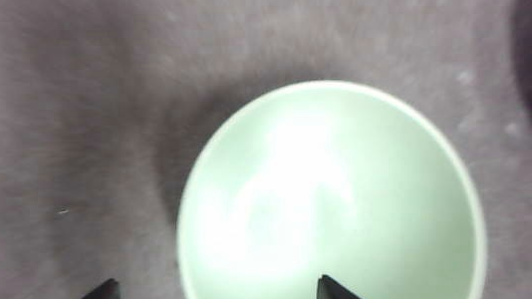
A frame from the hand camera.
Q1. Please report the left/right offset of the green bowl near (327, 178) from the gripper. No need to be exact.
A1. right: 6cm

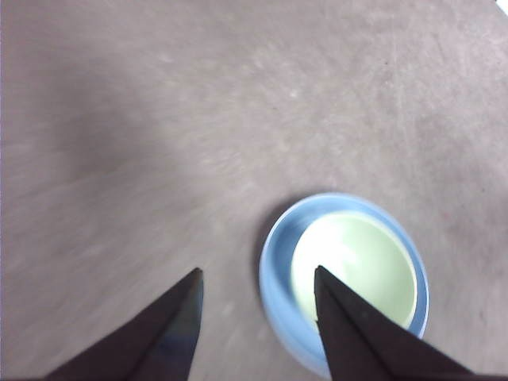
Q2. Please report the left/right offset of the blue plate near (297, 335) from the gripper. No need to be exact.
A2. right: 4cm

